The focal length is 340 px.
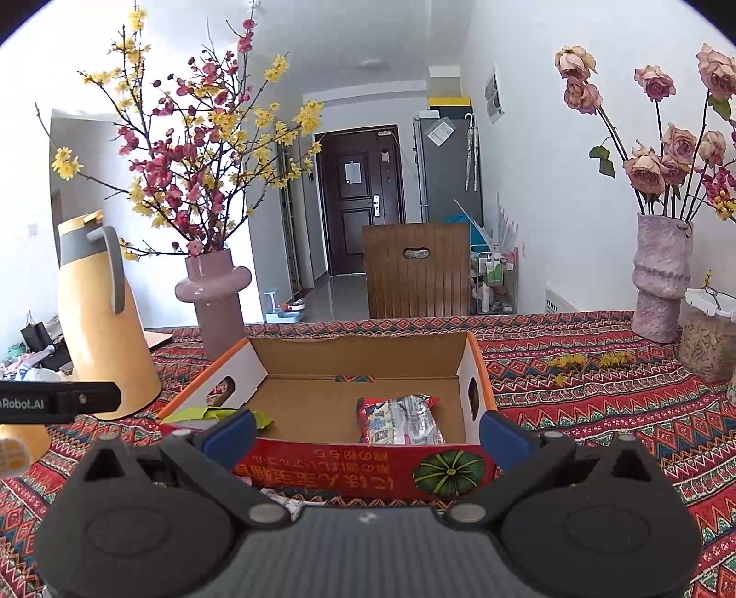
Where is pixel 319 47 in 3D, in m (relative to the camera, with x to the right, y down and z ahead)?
(-0.508, -2.907, 2.562)

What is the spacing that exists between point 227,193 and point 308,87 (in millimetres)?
4361

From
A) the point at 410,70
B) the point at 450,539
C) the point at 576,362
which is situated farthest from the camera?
the point at 410,70

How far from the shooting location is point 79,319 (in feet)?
1.177

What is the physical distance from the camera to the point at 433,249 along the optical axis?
3.906ft

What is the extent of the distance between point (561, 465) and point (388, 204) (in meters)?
4.873

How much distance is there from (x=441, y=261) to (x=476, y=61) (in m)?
2.174

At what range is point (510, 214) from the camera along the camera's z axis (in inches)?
77.38

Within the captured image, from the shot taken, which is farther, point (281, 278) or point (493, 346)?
point (281, 278)

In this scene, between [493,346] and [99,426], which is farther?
[493,346]

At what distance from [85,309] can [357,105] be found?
460.6 cm

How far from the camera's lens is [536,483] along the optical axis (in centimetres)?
6.4

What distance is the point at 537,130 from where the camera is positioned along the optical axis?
1.269 metres

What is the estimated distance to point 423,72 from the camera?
3147 mm

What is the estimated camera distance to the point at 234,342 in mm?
598

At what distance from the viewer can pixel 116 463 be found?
6.4cm

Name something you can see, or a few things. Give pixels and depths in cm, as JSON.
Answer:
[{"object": "red-and-silver packet", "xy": [398, 421], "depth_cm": 32.9}]

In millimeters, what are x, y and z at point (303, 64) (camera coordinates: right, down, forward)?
(-740, -3022, 2941)
